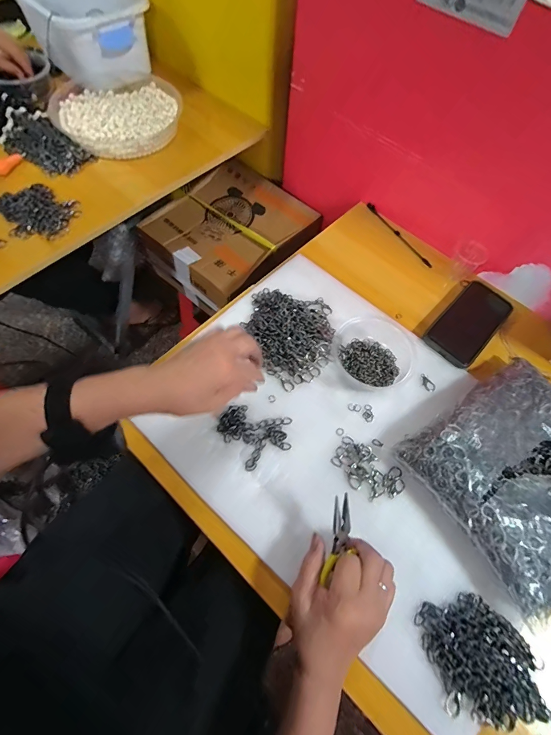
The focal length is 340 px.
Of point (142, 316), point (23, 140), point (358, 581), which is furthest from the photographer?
point (142, 316)

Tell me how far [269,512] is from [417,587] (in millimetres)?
190

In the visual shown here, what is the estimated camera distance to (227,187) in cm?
84.2

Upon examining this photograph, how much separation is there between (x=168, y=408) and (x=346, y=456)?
0.24 metres

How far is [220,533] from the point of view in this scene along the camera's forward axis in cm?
41.2

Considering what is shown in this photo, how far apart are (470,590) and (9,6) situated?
1933 mm

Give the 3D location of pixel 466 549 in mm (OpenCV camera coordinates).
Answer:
(226, 215, 402)

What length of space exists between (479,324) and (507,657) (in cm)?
45.7

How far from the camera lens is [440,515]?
1.374 feet

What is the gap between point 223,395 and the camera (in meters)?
0.38

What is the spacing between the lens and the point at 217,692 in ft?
1.17

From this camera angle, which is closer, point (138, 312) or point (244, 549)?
point (244, 549)

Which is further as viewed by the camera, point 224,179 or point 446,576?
point 224,179

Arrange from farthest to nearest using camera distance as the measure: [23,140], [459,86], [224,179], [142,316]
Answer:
[142,316] → [224,179] → [23,140] → [459,86]

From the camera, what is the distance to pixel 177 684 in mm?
353

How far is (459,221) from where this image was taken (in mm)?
593

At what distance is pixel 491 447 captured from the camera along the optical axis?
42.4 centimetres

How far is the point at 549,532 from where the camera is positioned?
37.9 cm

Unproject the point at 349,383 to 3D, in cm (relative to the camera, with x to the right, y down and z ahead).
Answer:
(10.8, 2.3, 49.4)

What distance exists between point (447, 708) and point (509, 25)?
74.9 centimetres

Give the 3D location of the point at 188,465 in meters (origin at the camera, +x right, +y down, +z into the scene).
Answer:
(-0.110, 0.125, 0.432)

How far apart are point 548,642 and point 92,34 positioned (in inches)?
48.28
